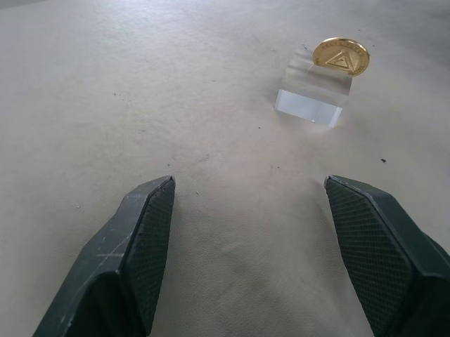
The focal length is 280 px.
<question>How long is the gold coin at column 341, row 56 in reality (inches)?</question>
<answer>1.0</answer>
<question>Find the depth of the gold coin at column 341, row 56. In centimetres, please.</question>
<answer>12.5</answer>
